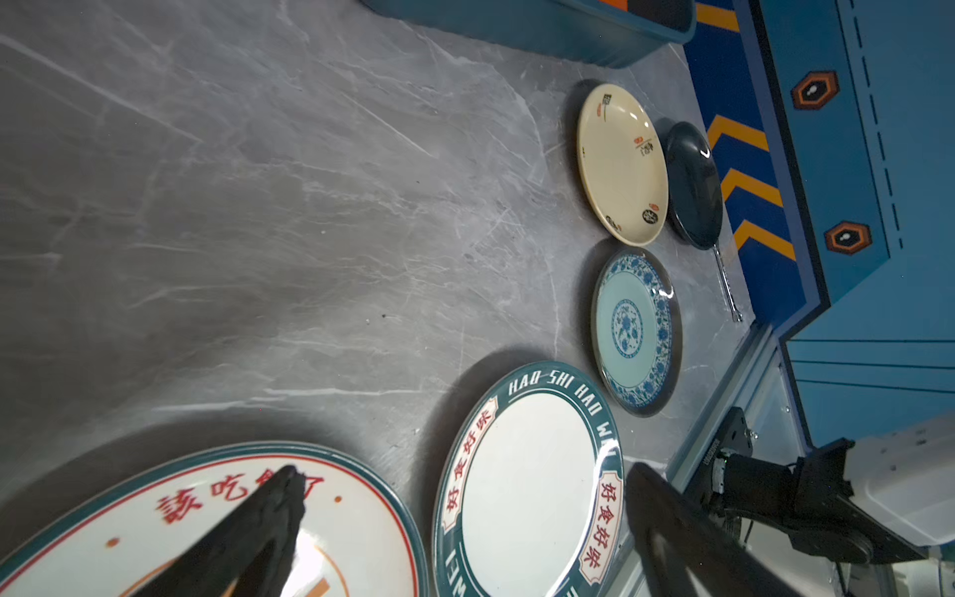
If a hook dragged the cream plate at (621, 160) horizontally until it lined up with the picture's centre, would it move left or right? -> Left.
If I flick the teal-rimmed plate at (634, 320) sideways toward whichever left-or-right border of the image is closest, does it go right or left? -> Right.
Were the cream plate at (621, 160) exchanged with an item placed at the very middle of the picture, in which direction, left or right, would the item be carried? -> Right.
